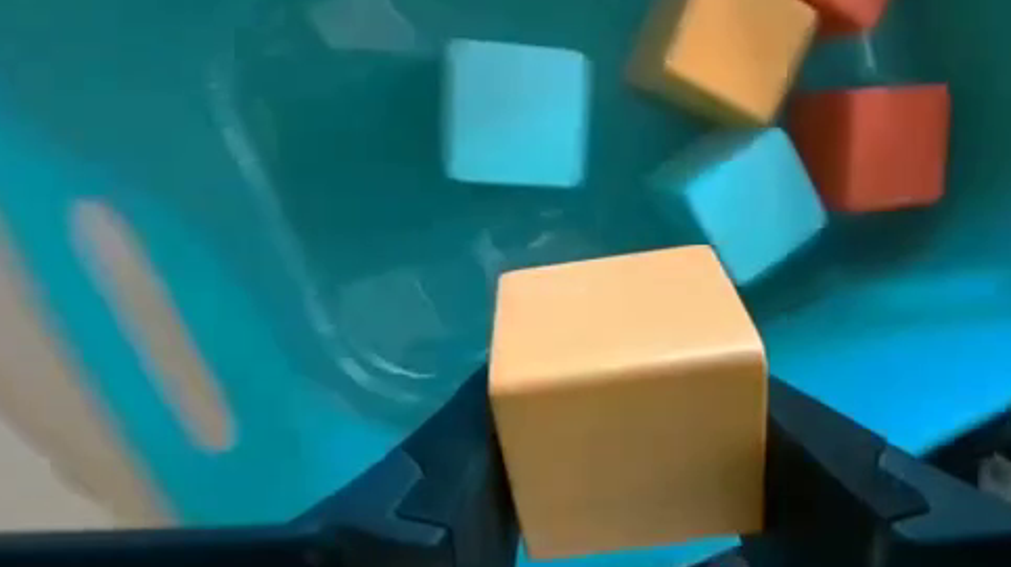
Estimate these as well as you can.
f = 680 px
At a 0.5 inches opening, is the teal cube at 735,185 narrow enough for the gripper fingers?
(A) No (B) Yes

(A) No

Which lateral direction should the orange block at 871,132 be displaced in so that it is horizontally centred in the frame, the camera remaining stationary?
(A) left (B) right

(A) left

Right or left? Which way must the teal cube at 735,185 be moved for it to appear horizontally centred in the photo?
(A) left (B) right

(A) left

